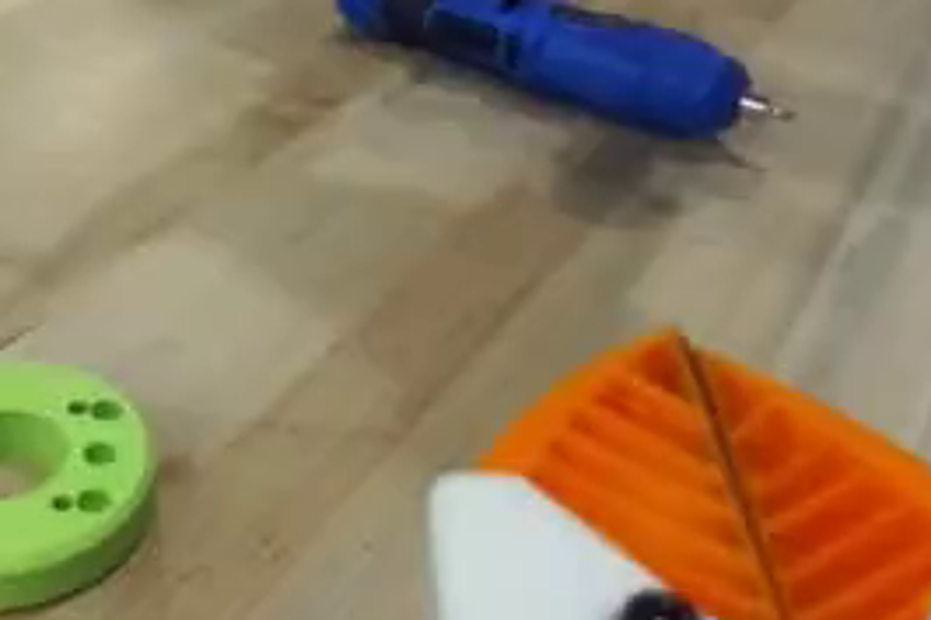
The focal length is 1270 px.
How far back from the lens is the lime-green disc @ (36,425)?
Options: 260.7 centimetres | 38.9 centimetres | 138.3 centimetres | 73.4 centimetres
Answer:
38.9 centimetres
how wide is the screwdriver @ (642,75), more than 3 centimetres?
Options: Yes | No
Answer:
Yes
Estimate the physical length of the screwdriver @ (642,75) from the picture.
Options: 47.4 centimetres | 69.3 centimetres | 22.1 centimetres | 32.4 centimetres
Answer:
22.1 centimetres
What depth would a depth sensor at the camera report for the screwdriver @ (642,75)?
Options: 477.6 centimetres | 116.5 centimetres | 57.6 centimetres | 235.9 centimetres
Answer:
57.6 centimetres
